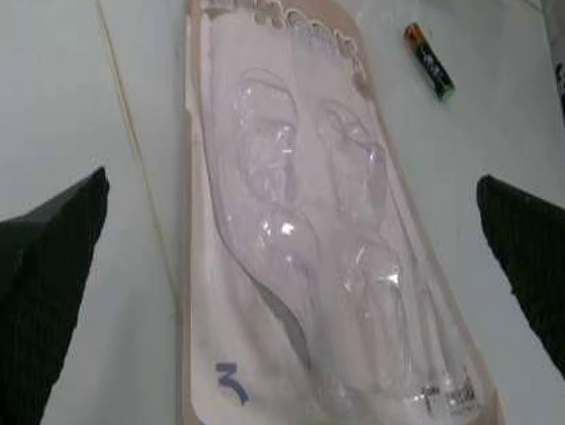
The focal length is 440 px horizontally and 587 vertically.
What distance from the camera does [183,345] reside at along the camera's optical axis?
0.149m

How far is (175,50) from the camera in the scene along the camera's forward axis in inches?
8.15

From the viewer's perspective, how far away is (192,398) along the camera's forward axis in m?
0.144

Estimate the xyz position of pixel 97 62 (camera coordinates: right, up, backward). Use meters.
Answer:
(-0.082, 0.049, -0.184)

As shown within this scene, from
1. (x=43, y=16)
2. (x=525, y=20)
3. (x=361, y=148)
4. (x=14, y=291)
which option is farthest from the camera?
(x=525, y=20)

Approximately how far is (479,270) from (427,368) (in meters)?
0.063

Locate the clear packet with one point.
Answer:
[318, 244]

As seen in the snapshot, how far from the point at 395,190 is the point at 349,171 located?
0.088 feet

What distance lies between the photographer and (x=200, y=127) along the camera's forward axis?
0.187m

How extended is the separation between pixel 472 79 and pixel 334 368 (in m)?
0.217

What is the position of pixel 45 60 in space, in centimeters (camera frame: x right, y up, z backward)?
(-10.0, 4.8, -17.4)

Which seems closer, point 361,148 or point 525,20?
point 361,148

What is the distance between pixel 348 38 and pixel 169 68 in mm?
115

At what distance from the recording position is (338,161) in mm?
214

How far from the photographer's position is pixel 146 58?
0.647ft

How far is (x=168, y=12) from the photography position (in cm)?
21.6

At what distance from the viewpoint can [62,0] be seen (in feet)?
0.626

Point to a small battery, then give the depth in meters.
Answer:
(429,60), 0.283 meters
